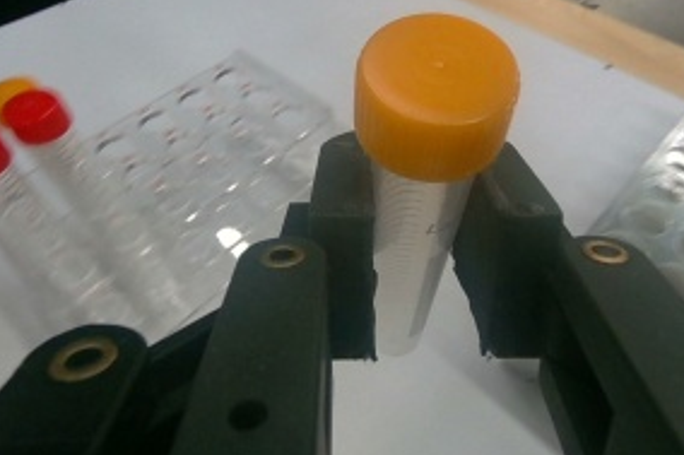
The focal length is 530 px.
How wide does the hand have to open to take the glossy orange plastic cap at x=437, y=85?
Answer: 1.8 cm.
